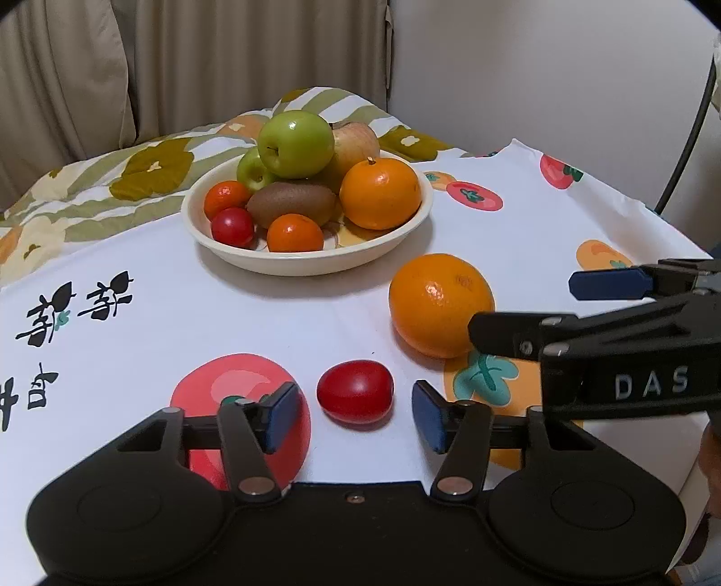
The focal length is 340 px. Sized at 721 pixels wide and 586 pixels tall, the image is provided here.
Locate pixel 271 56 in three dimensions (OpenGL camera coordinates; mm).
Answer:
(-319, 974, -970)

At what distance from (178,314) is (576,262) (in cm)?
32.5

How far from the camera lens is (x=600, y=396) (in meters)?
0.070

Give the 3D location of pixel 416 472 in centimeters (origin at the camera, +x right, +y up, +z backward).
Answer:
(2.8, -7.3, -14.1)

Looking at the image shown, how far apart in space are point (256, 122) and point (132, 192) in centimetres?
50.1

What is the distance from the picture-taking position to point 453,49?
83.2cm

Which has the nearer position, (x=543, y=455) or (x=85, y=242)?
(x=543, y=455)

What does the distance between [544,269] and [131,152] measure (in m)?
1.085

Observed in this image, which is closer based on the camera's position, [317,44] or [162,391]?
[162,391]

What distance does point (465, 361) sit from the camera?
0.601ft

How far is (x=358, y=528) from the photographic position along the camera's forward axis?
51mm

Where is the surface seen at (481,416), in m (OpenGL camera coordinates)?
(0.038, -0.031, -0.093)

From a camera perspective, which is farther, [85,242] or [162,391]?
[85,242]

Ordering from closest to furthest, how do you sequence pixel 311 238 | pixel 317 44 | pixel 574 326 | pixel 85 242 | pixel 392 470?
pixel 574 326 < pixel 392 470 < pixel 311 238 < pixel 85 242 < pixel 317 44

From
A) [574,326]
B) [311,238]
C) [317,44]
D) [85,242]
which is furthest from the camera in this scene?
[317,44]

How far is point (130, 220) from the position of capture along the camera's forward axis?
60.2cm

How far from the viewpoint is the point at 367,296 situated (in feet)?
0.703

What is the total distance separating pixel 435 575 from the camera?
3.9 centimetres

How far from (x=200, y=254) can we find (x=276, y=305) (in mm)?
90

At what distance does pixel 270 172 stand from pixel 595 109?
32.25 inches

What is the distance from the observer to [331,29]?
0.977m

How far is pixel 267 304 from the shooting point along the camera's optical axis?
0.682 ft

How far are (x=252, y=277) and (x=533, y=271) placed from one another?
0.704 ft
